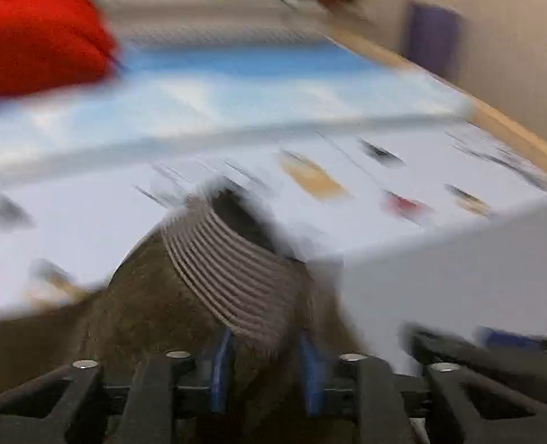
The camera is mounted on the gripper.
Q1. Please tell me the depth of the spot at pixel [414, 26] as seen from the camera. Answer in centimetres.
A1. 134 centimetres

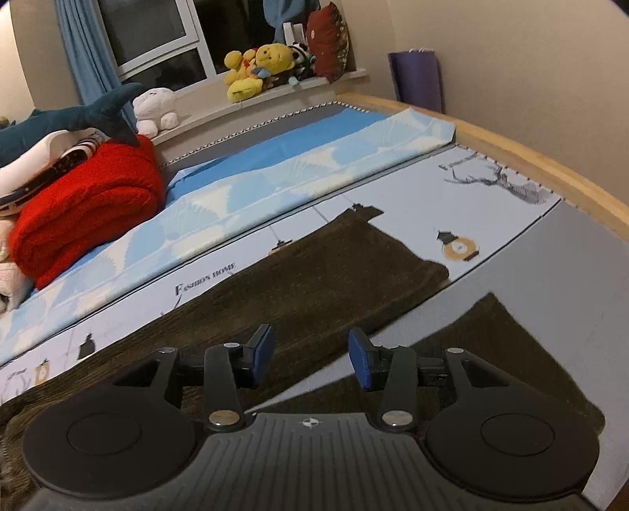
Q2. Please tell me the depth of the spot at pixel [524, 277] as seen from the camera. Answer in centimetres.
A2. 34 centimetres

